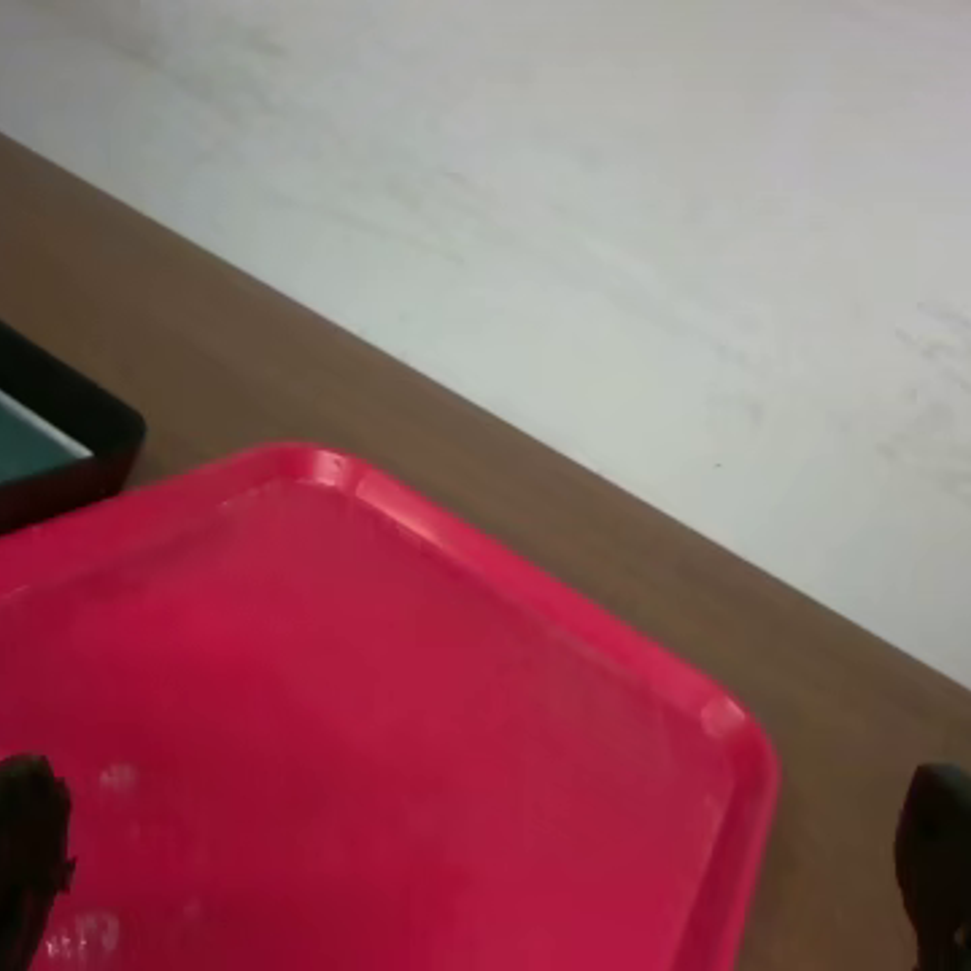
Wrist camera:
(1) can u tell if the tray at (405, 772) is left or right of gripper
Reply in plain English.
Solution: From what I can see, left.
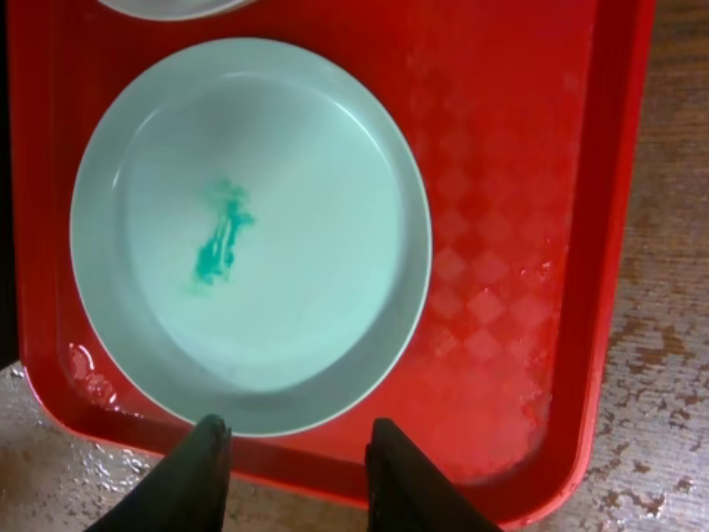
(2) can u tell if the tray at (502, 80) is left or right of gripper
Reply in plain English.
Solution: From what I can see, right.
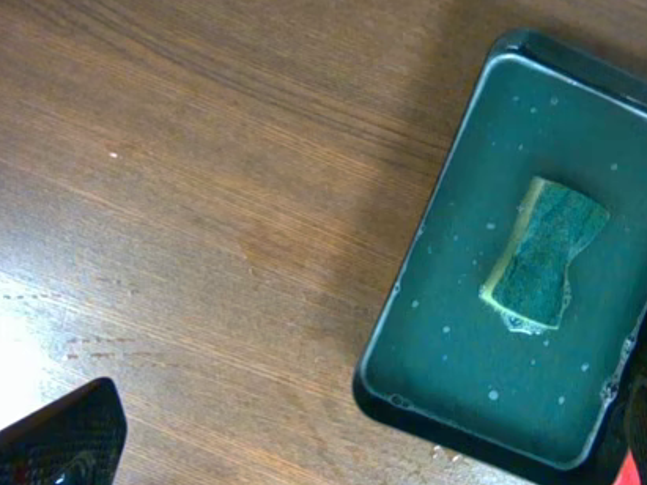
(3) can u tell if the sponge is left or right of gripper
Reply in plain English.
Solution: From what I can see, right.
